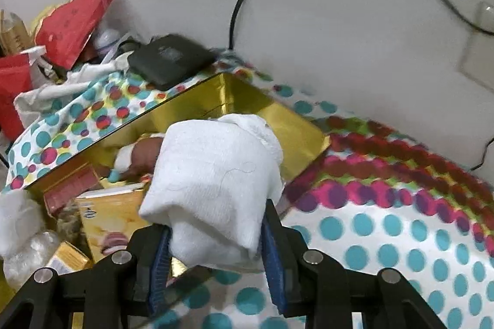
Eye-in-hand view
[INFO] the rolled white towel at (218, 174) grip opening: 4.6 centimeters
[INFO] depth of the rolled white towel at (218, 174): 9.7 centimeters
